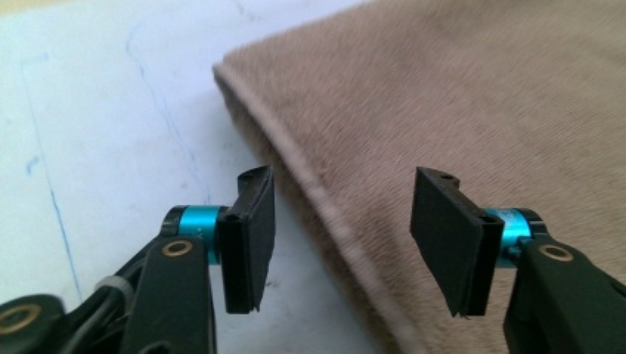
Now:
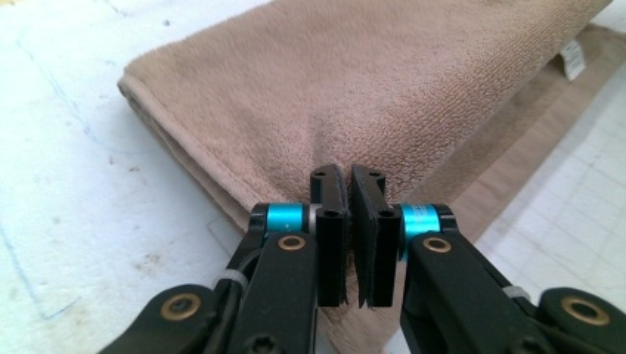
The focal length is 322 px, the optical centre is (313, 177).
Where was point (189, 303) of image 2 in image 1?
on the gripper
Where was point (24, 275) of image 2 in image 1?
out of view
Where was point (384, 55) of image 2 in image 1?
out of view
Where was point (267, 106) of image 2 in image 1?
hidden
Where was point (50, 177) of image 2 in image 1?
hidden
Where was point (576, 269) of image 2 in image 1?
out of view
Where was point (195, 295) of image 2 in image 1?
on the gripper
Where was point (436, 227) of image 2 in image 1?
on the gripper
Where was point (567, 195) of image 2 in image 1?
out of view
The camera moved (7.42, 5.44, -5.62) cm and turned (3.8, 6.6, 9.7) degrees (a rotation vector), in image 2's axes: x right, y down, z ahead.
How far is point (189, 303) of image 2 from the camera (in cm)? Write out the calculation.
Match in image 1: it moves with the camera, so can't triangulate
Estimated depth ≈ 5.6 cm
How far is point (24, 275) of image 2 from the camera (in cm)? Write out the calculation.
Match in image 1: out of view, so can't triangulate
Estimated depth ≈ 13.6 cm
